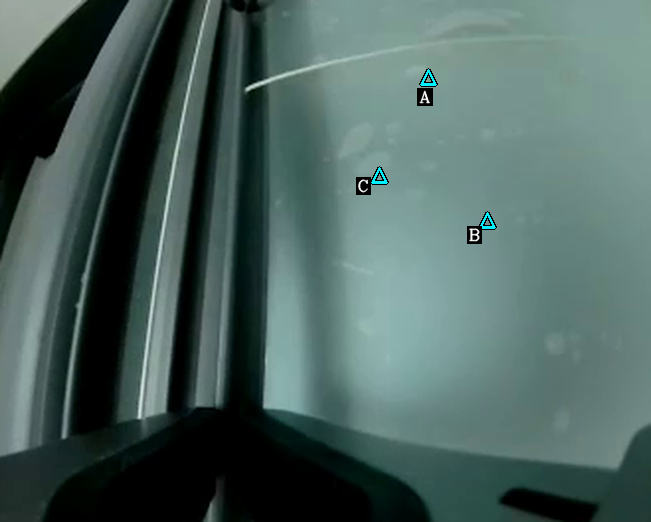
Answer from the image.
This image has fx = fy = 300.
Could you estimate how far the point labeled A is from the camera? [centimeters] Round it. roughly 20 cm
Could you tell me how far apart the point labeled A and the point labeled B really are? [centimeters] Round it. roughly 11 cm
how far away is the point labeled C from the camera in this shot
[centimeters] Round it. roughly 18 cm
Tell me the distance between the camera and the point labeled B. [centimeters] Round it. roughly 17 cm
